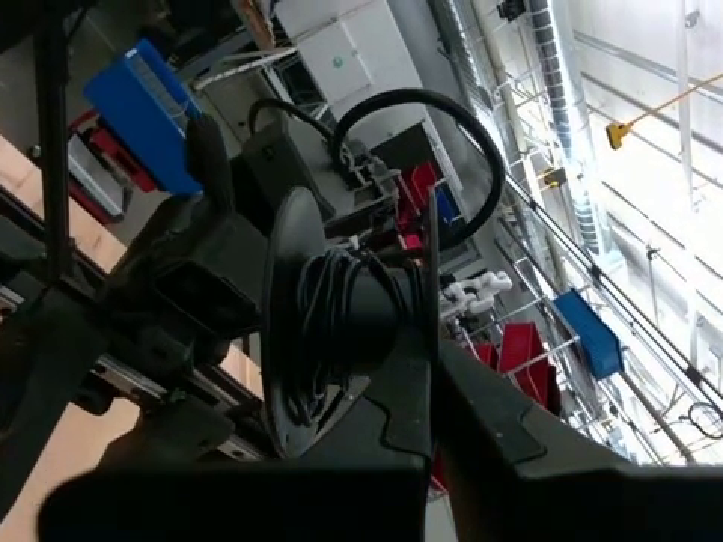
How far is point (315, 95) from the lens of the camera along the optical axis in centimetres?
488.1

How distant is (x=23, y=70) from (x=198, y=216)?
7.938ft

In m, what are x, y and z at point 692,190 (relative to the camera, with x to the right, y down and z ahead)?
(2.435, -0.593, 3.448)

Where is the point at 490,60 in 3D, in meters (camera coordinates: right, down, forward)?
(1.303, -2.119, 4.849)

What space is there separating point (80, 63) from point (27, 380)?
2.680m

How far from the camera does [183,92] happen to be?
2088 millimetres

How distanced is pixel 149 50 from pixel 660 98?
3317 millimetres

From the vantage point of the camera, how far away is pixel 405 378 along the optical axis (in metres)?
0.081

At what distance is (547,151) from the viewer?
4.860 metres

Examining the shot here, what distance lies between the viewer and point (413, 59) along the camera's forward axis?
4988 millimetres

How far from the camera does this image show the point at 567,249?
4874 millimetres

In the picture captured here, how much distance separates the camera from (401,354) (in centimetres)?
9.3

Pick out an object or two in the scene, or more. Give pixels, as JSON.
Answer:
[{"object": "cord", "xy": [338, 315]}]

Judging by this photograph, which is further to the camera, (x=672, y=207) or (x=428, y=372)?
(x=672, y=207)

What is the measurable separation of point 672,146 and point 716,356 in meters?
1.809

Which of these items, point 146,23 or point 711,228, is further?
point 711,228

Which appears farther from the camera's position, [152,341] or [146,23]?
[146,23]

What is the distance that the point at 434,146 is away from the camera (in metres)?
5.117
